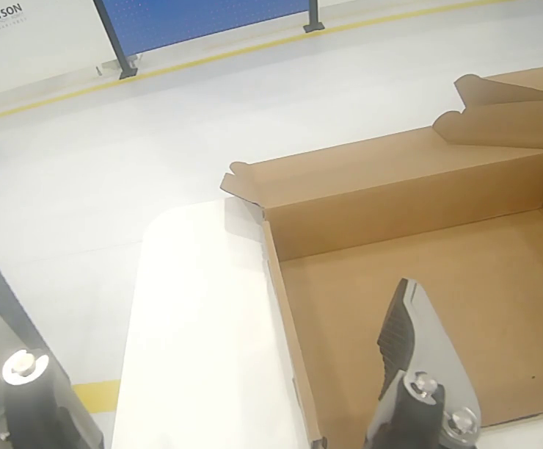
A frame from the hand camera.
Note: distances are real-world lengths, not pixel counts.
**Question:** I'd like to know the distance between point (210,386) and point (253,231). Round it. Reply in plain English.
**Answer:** Measured point to point, point (210,386) and point (253,231) are 9 in apart.

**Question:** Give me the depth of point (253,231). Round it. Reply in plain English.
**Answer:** From the viewpoint of this photo, point (253,231) is 18 in away.

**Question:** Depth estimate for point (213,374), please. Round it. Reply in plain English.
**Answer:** Point (213,374) lies at roughly 12 in from the camera.

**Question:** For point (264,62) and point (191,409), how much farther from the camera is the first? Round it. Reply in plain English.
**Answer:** Taking point (191,409) as the reference, point (264,62) is farther away by 84 in.

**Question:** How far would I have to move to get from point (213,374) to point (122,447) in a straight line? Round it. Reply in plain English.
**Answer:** As the crow flies, point (213,374) to point (122,447) is 4 in.

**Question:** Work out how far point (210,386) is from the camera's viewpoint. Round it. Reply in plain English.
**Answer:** The distance between the lens and point (210,386) is 12 in.

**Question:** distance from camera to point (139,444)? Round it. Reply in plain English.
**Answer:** Point (139,444) has a depth from the camera of 10 in.

